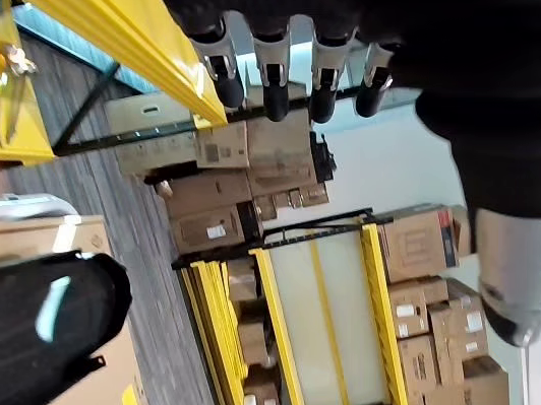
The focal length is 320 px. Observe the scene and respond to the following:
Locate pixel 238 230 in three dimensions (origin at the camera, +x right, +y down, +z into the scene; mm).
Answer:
(-212, 193, 2133)

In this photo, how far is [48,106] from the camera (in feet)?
3.920

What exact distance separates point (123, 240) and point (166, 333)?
588mm

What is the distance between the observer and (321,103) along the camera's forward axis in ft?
0.632

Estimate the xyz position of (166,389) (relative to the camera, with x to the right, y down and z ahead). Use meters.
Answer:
(-0.525, 0.949, 1.604)

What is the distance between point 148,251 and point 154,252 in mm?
57

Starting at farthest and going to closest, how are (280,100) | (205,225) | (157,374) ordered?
1. (205,225)
2. (157,374)
3. (280,100)

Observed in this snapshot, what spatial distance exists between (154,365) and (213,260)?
68.6 centimetres

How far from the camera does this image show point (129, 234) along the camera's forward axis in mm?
1602

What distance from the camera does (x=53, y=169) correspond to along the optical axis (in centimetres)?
117.9

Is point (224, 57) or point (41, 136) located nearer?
point (224, 57)

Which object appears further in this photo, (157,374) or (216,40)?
(157,374)

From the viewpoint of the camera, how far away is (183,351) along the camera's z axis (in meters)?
1.881

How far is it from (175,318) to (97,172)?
3.116 feet

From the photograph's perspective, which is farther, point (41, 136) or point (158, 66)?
point (41, 136)

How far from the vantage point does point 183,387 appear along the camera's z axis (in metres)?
1.789

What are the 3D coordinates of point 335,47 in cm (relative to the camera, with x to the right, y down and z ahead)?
(3.1, -7.3, 15.0)

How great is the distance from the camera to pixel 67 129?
3.105 feet

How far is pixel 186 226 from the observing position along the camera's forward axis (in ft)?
6.984

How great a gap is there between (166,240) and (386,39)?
2.045m

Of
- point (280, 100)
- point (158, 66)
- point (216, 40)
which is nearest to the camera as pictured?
point (216, 40)

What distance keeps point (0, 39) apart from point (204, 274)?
1510 mm

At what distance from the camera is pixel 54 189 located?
1161 mm
